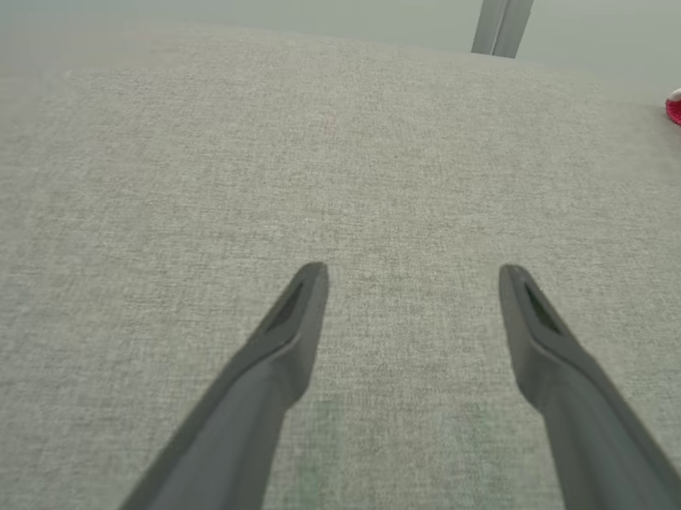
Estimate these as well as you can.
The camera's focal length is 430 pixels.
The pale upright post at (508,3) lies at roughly 61 centimeters from the camera.
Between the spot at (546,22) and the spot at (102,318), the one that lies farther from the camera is the spot at (546,22).
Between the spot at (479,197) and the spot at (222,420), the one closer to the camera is the spot at (222,420).
